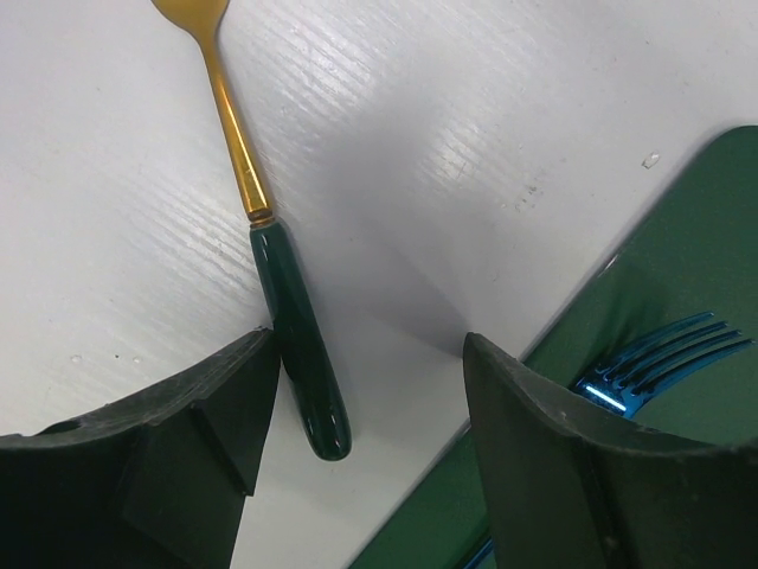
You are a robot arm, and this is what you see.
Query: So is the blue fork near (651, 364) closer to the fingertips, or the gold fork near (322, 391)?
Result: The gold fork — that one's closer.
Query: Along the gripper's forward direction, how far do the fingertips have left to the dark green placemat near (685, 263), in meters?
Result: 0.015 m more.
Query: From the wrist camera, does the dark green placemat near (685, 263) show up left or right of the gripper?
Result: Right, as far as I can tell.
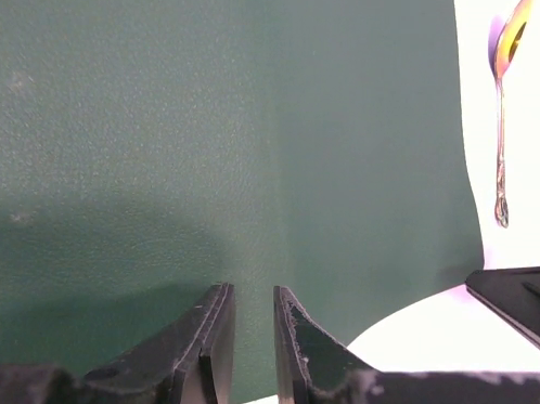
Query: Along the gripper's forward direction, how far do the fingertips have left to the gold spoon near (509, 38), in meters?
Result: 0.288 m more.
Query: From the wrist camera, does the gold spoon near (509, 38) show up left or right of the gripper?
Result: Right, as far as I can tell.
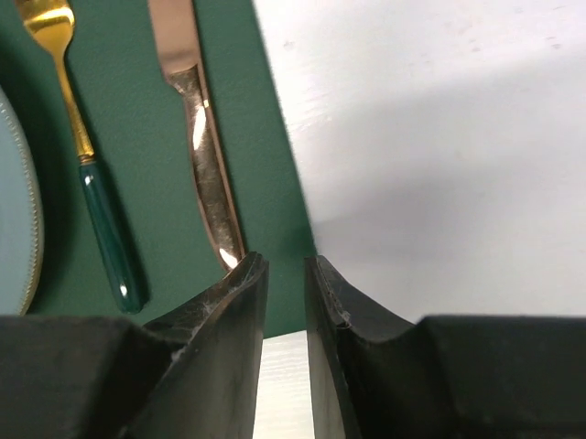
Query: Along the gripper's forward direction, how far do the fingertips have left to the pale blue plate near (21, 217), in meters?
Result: 0.028 m more.
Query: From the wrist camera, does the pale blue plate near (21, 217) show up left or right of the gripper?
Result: Left, as far as I can tell.
